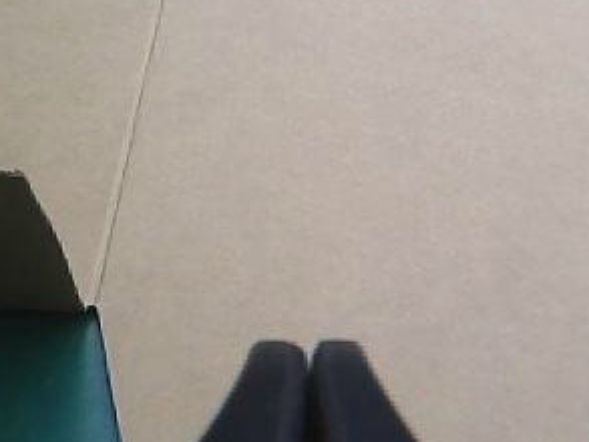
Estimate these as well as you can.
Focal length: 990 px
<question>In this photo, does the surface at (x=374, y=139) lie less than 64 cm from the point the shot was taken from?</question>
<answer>Yes</answer>
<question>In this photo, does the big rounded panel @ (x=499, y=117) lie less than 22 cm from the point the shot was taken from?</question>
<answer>No</answer>
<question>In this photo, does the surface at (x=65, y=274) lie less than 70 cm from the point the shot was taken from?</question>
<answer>Yes</answer>
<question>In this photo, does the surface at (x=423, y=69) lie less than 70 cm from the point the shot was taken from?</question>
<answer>Yes</answer>
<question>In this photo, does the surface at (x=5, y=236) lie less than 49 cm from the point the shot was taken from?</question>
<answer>Yes</answer>
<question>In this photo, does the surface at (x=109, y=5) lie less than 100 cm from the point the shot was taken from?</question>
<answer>Yes</answer>
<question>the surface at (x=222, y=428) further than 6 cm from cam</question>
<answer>Yes</answer>
